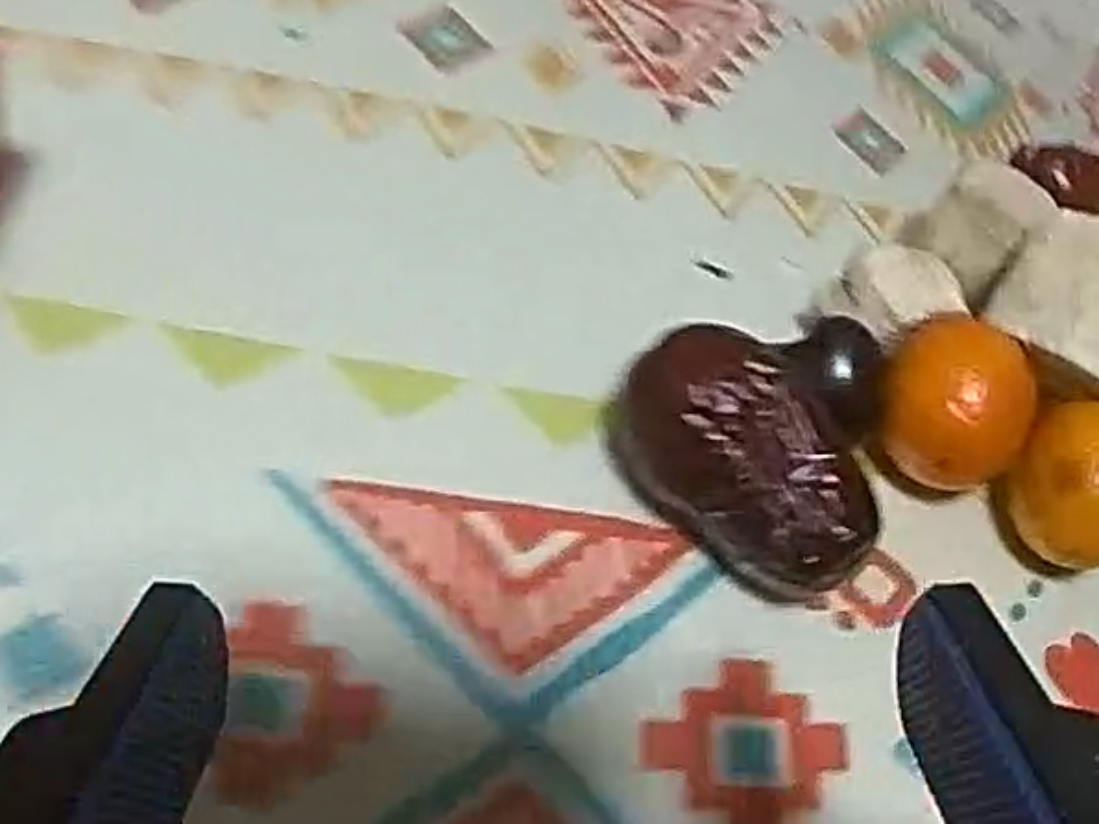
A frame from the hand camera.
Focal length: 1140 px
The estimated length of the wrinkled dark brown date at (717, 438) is 4.9 centimeters.
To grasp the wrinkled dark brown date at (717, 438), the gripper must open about 3.0 centimeters.
